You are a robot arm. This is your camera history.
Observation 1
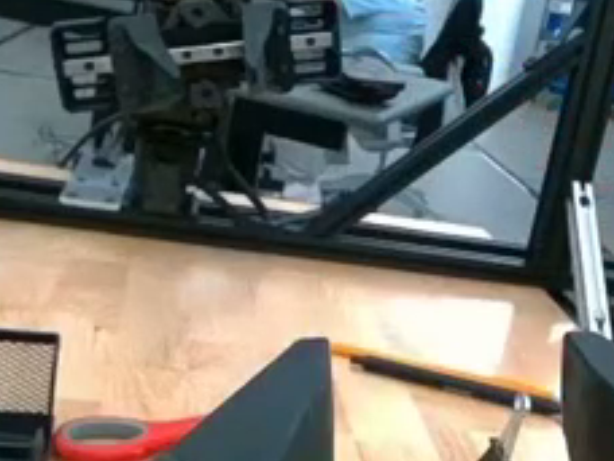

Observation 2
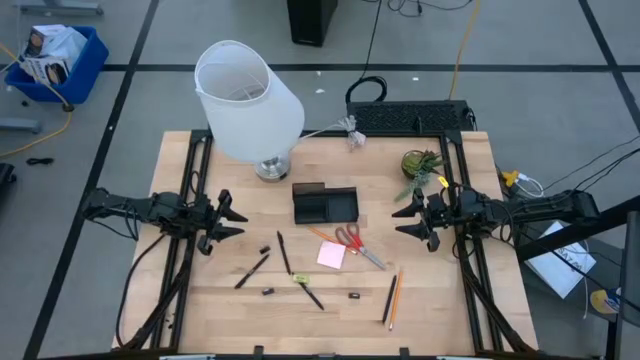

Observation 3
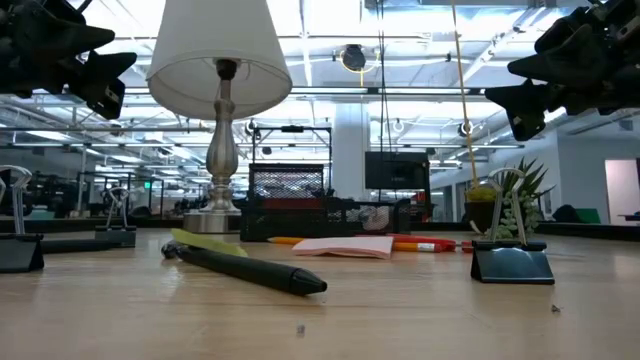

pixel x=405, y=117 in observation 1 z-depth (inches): 49
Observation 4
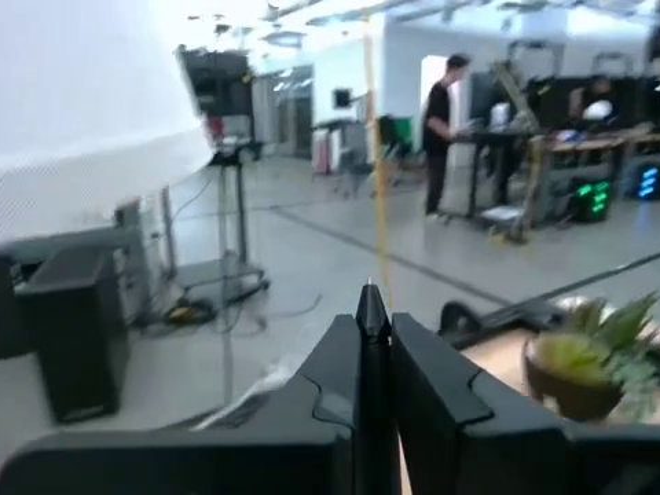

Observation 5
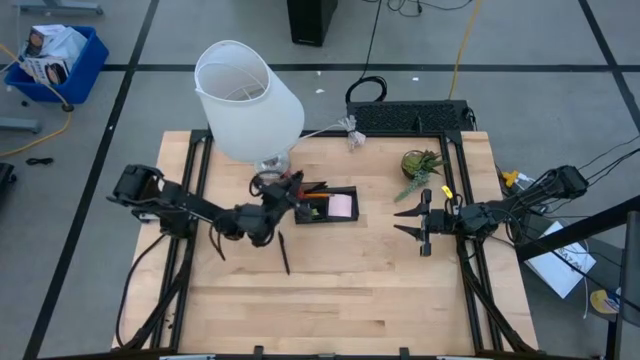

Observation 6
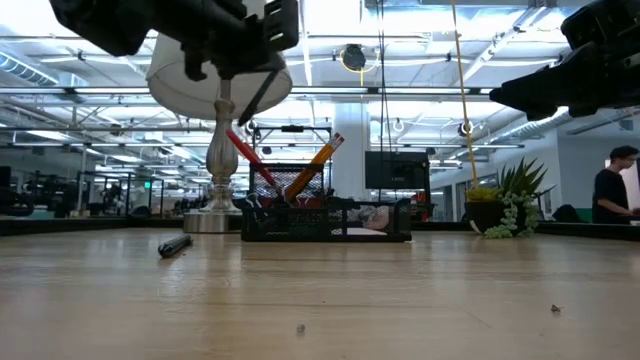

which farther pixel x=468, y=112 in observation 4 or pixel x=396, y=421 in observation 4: pixel x=468, y=112 in observation 4
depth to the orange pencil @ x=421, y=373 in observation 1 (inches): 23
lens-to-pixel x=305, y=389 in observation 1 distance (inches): 4
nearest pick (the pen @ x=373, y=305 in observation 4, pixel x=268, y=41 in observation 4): pen @ x=373, y=305 in observation 4
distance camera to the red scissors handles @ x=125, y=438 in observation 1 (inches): 18
